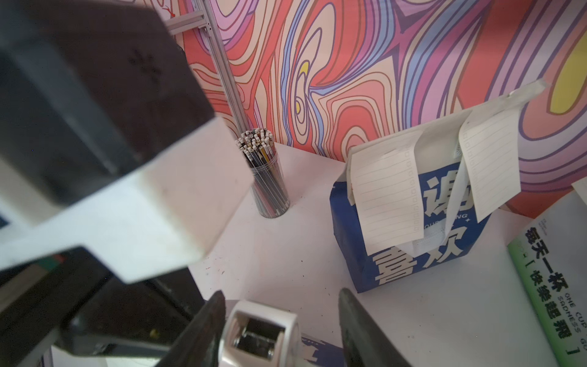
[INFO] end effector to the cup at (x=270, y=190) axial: 33 centimeters
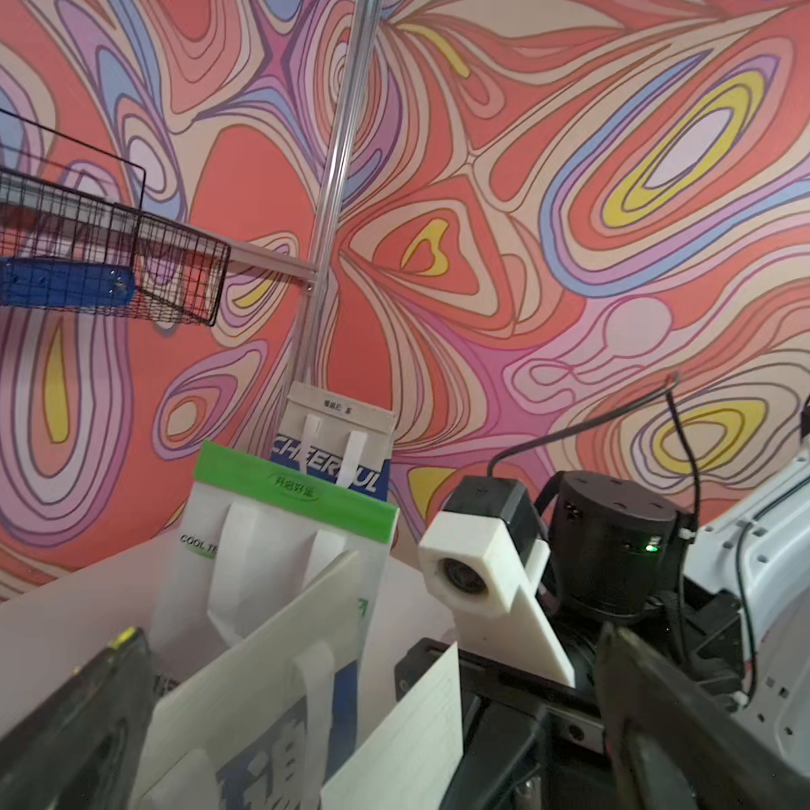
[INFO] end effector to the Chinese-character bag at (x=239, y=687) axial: 8 centimeters
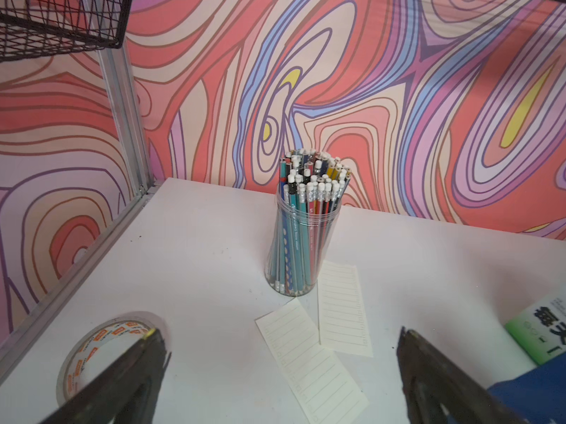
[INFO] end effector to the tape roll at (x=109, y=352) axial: 10 centimeters
